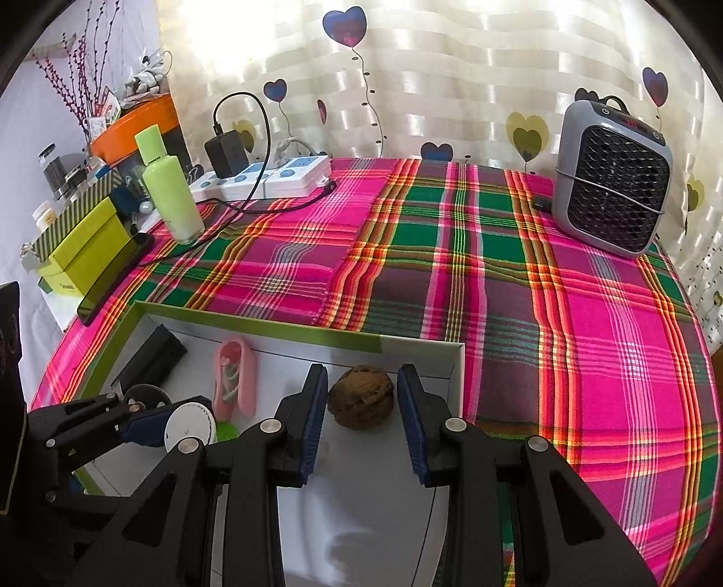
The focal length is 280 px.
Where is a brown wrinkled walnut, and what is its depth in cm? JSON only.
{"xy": [362, 396], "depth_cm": 11.6}
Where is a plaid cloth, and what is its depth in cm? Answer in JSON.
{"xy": [586, 349], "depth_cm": 13.2}
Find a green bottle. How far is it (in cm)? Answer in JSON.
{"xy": [164, 178], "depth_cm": 22.6}
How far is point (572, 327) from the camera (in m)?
0.145
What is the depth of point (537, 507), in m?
0.041
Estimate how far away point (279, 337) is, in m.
0.146
